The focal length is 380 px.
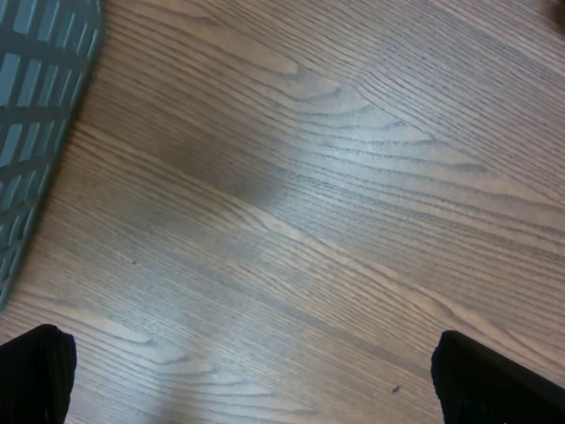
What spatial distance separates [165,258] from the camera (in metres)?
0.342

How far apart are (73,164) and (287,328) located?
0.804 ft

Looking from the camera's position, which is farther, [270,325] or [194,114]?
[270,325]

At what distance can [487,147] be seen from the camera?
0.343 metres

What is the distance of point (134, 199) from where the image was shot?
32.8 cm

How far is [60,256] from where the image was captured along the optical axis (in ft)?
1.095

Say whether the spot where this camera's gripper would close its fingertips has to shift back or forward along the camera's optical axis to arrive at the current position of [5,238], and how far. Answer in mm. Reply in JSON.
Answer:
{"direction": "forward", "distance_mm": 158}

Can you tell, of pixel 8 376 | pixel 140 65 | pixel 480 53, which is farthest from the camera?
pixel 480 53

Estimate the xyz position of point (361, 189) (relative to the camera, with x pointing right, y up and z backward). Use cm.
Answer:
(6.9, 2.0, -34.2)

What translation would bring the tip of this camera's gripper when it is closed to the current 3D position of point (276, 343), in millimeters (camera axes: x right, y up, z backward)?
(2, -93, -275)

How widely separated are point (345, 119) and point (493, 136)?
0.423ft

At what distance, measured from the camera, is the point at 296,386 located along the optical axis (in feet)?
1.252

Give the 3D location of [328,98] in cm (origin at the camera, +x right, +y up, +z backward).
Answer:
(3.8, 9.5, -32.3)

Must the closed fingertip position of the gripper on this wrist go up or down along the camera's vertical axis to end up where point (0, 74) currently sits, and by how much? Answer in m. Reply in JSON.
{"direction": "up", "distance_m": 0.098}

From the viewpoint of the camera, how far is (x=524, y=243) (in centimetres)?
36.6

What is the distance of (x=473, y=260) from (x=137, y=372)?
339 mm

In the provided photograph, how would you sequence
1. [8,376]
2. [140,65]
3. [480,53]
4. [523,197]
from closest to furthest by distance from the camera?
[8,376]
[140,65]
[480,53]
[523,197]

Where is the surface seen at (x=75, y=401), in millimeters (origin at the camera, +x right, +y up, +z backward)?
(-209, -192, -368)

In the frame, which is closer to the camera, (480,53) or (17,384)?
(17,384)

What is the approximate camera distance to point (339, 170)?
33.7cm

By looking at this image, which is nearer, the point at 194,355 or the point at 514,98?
the point at 514,98

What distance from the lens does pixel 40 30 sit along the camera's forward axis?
0.185 meters

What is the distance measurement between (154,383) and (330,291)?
7.75 inches

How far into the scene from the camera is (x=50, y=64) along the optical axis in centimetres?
20.9

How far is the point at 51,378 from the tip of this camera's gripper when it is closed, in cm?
4.7

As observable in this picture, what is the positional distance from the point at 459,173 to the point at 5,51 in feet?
1.105

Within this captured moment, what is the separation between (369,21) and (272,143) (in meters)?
0.123
